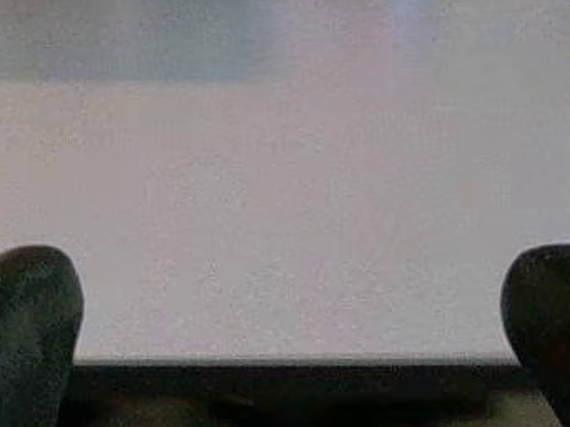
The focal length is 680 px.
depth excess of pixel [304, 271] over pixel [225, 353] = 48 millimetres.
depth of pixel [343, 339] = 241 millimetres.
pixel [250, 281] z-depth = 267 millimetres.
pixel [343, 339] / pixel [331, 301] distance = 23 millimetres.
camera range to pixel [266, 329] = 242 millimetres.
